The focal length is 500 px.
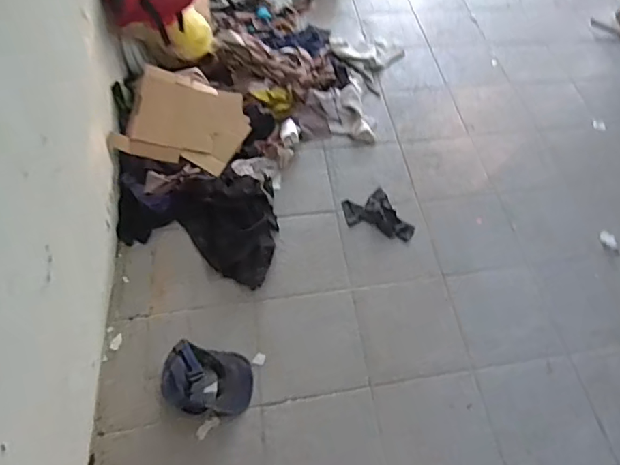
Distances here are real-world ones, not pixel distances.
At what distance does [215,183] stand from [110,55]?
0.550 metres

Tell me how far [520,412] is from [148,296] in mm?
1063

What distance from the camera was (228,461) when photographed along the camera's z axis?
1.275 m

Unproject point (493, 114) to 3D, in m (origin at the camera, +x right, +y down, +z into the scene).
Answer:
(0.711, -0.460, 1.826)

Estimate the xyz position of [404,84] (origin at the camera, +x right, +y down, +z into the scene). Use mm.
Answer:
(388, -609, 1957)

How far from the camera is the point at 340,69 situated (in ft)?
6.392

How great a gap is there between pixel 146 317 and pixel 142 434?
0.972 feet

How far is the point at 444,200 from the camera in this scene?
166.3cm

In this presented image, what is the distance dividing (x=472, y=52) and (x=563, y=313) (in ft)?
3.953

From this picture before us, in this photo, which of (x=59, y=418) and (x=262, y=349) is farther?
(x=262, y=349)

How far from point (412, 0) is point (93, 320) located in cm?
193.2

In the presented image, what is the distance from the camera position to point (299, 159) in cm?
174.4

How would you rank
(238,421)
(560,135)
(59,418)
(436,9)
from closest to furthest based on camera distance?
(59,418) < (238,421) < (560,135) < (436,9)

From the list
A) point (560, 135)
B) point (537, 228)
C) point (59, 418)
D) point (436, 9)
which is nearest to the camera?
point (59, 418)

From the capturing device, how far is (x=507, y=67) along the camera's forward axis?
1992 millimetres

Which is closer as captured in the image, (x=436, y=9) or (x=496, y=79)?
(x=496, y=79)

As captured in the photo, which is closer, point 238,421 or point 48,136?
point 48,136

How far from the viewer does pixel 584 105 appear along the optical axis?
5.950 ft

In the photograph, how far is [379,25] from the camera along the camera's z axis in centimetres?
217.8

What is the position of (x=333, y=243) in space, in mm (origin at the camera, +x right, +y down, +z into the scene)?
(82, 26, 1588)

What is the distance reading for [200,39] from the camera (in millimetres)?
1815

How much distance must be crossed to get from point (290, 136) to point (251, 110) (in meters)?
0.186

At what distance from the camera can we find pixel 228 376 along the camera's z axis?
53.11 inches
